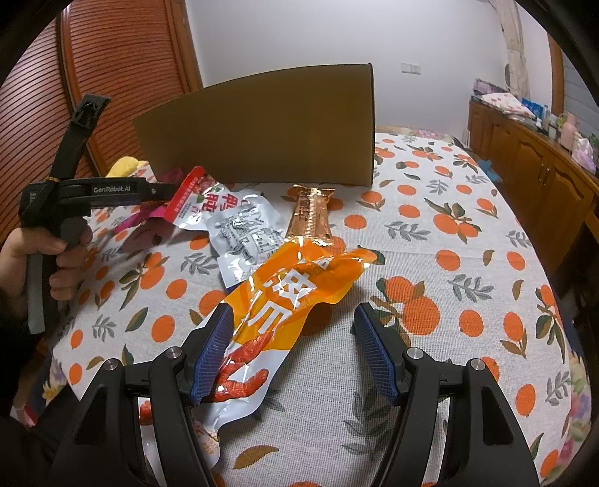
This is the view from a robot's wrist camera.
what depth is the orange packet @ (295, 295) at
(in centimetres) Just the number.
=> 11.8
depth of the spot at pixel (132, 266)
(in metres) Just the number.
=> 0.185
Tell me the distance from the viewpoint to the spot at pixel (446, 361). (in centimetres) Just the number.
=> 9.3
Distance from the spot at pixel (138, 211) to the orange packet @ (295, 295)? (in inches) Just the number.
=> 10.8
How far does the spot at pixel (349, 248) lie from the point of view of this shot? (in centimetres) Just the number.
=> 16.3
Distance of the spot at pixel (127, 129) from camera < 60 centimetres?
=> no
